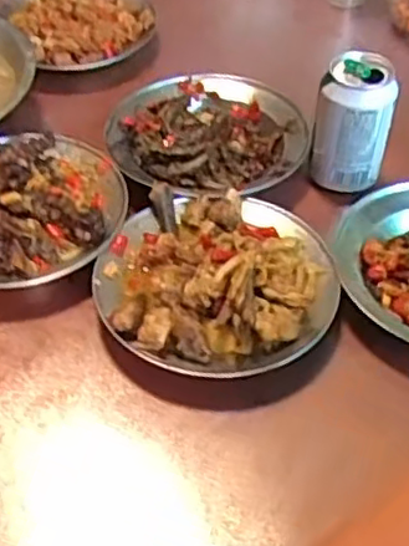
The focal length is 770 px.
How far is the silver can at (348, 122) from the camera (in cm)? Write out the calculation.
Edge pixels: (368, 51), (335, 193)
Real size ≈ 13.0 cm
Apparent size = √((368 - 335)² + (193 - 51)²) = 146 px
Depth = focal length · real size / apparent size = 770 · 13.0 / 146 = 68.6 cm
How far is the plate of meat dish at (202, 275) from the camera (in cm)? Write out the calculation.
Edge pixels: (92, 286), (340, 286)
Real size ≈ 19.7 cm
Apparent size = 340 - 92 = 248 px
Depth = focal length · real size / apparent size = 770 · 19.7 / 248 = 61.2 cm
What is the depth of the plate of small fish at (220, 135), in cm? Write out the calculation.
Edge pixels: (104, 131), (310, 140)
Real size ≈ 19.7 cm
Apparent size = √((310 - 104)² + (140 - 131)²) = 206 px
Depth = focal length · real size / apparent size = 770 · 19.7 / 206 = 73.6 cm
